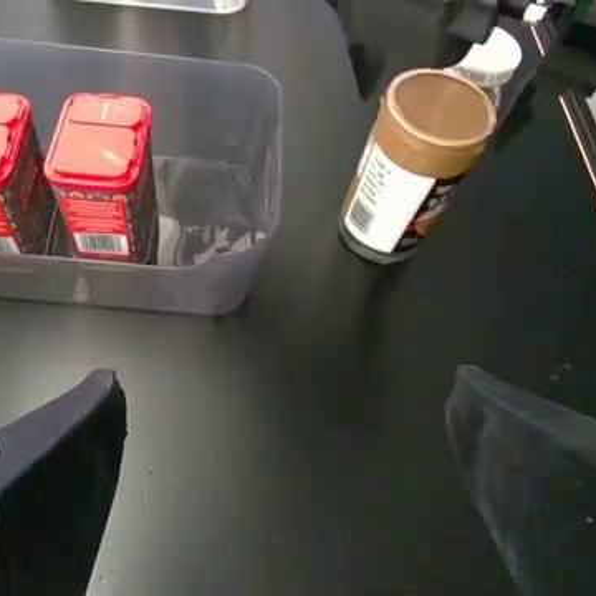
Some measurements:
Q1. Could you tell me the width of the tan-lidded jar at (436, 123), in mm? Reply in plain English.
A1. The estimated width of the tan-lidded jar at (436, 123) is 53 mm.

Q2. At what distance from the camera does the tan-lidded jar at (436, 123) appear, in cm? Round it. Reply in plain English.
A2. The estimated depth of the tan-lidded jar at (436, 123) from the camera is 28 cm.

